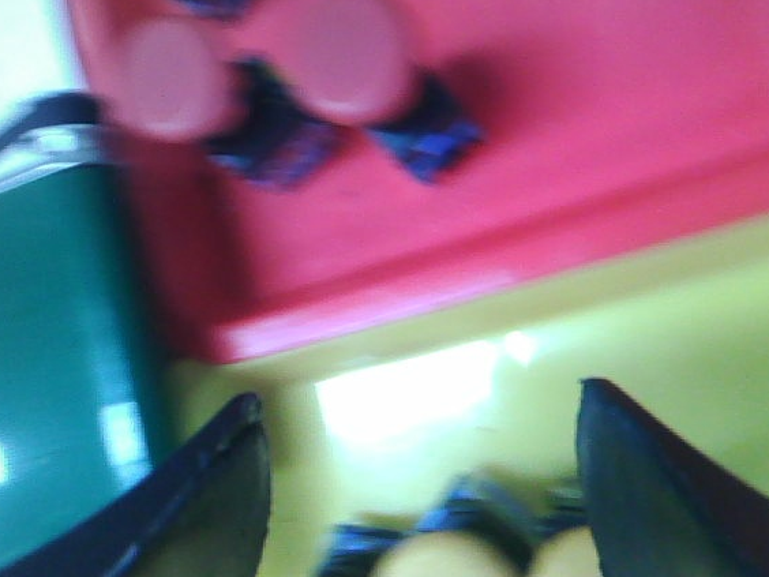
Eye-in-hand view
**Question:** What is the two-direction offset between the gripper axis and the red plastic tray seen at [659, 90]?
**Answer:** 8.0 cm to the right and 4.3 cm up.

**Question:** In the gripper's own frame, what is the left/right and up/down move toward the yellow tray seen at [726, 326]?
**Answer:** 9.8 cm to the right and 2.8 cm down.

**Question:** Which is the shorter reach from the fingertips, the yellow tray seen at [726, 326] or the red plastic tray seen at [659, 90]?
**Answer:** The yellow tray.

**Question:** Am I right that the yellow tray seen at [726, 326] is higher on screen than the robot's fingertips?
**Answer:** Yes.

